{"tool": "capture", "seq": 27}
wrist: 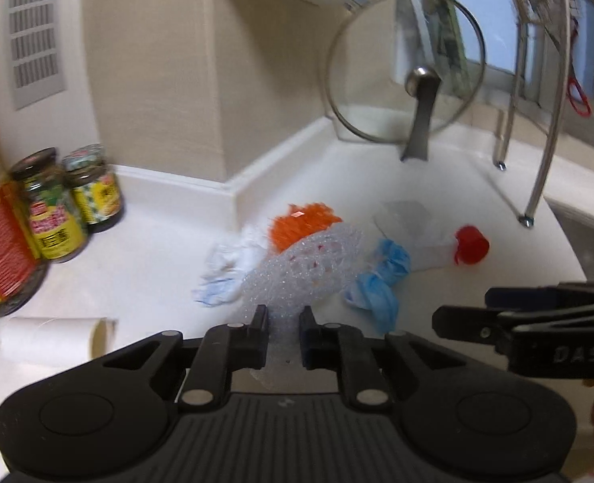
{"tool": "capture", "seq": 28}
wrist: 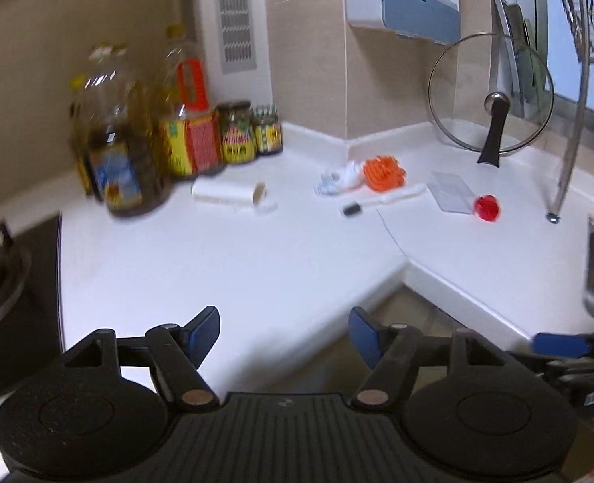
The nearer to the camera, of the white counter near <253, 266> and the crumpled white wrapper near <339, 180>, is the white counter.
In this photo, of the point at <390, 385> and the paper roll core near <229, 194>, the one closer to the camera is the point at <390, 385>.
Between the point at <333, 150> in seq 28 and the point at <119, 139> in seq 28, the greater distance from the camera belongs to the point at <333, 150> in seq 28.
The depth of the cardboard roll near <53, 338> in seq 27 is 0.163 metres.
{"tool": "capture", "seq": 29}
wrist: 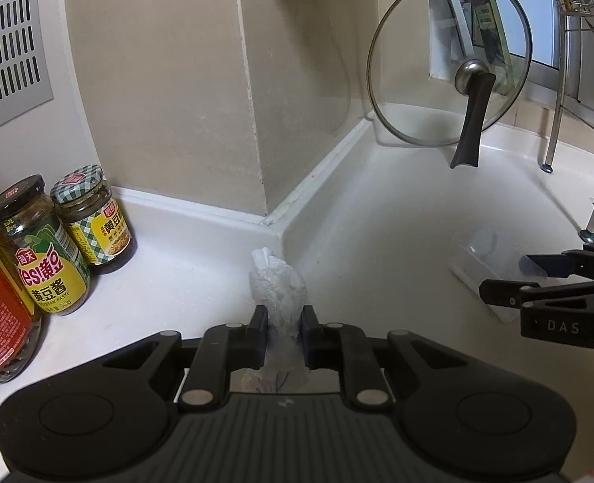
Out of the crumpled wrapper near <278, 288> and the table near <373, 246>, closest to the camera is the crumpled wrapper.
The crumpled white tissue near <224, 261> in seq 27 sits 0.235 metres from the camera.
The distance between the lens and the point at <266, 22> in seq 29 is 0.155 metres.
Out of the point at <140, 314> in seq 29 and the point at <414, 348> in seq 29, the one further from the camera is the point at <140, 314> in seq 29.
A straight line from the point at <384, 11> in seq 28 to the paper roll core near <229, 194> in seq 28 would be 0.362 metres long.
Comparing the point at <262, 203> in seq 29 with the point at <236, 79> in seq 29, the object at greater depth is the point at <262, 203> in seq 29.
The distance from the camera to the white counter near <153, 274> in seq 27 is 0.266 metres.
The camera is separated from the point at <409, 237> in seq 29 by 0.286 metres.
